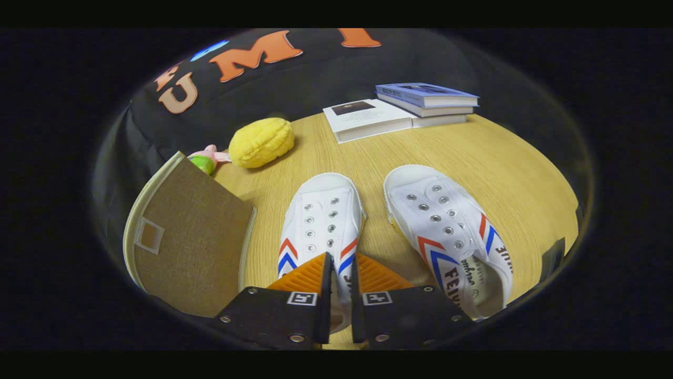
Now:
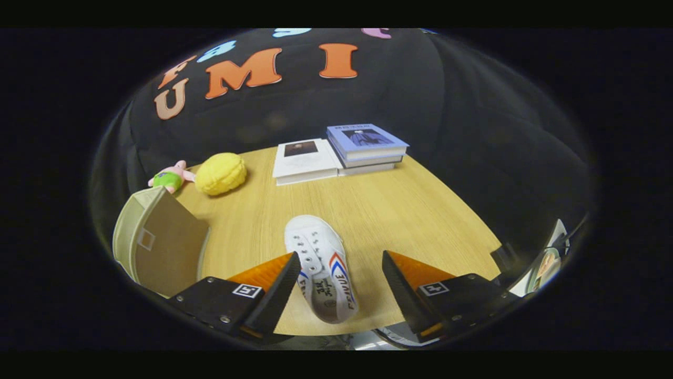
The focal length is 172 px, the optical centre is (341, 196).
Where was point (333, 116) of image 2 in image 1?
[373, 79]
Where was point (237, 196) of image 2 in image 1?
[288, 163]
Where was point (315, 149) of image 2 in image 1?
[371, 106]
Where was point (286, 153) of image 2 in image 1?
[337, 113]
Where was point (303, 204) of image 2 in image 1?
[387, 159]
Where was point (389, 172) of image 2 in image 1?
[465, 125]
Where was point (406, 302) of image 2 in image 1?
on the gripper
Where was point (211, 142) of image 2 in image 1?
[240, 123]
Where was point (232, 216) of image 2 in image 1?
[286, 187]
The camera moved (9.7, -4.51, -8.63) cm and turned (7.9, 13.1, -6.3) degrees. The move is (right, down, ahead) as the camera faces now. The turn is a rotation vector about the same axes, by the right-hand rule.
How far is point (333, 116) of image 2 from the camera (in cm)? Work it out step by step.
In image 1: (373, 79)
Lens distortion: too large to triangulate
Estimated depth: about 70.5 cm
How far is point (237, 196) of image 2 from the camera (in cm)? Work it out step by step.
In image 1: (288, 163)
Lens distortion: too large to triangulate
Estimated depth: about 39.3 cm
